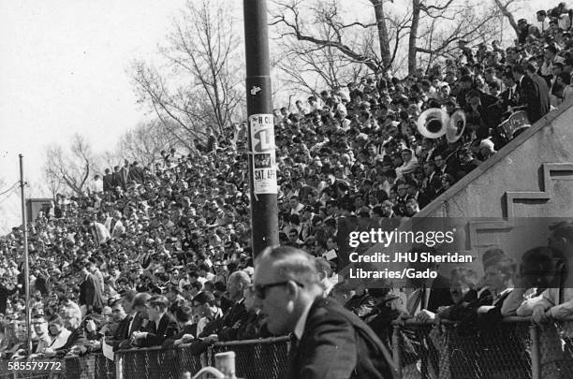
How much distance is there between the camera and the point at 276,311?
4.09 metres

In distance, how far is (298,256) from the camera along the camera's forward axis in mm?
4055

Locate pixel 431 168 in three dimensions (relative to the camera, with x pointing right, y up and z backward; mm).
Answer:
(2175, 310, -16875)

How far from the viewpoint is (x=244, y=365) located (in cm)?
970

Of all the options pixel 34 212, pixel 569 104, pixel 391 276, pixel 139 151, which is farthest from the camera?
pixel 139 151

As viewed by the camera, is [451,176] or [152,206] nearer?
[451,176]

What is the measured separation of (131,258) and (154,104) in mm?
20966

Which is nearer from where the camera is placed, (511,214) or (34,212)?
(511,214)

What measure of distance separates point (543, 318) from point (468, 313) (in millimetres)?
906

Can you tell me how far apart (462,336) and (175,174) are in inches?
1106

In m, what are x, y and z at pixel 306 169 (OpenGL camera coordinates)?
(0.40, 0.39, -22.53)

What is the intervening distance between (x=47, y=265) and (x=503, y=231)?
2174 centimetres

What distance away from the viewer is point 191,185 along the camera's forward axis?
32.1 metres

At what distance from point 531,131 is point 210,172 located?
55.7 feet

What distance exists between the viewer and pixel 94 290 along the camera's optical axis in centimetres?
2408

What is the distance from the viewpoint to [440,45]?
1565 inches

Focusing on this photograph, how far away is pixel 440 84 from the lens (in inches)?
870

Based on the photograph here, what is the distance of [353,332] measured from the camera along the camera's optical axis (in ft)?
12.9

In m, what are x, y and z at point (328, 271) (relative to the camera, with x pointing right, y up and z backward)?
(0.41, -0.81, -11.06)

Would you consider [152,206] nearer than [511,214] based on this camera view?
No

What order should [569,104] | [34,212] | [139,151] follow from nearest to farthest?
1. [569,104]
2. [34,212]
3. [139,151]

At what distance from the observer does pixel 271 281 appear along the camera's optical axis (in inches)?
159

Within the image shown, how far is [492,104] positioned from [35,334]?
10127mm
